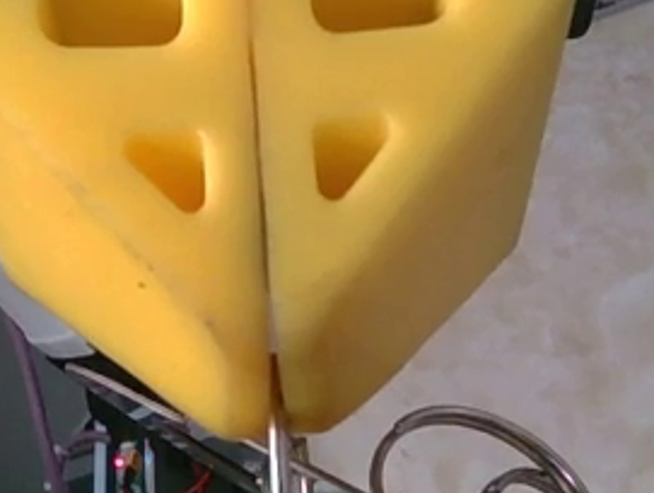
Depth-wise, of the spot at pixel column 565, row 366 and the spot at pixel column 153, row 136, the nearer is the spot at pixel column 153, row 136.
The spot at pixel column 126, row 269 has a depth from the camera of 65 millimeters.
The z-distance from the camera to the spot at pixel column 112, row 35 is 75 millimeters.
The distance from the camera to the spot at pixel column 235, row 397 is 64 millimeters.
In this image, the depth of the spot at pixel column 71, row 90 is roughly 64 millimeters.
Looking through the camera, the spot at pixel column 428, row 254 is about 70 millimeters away.
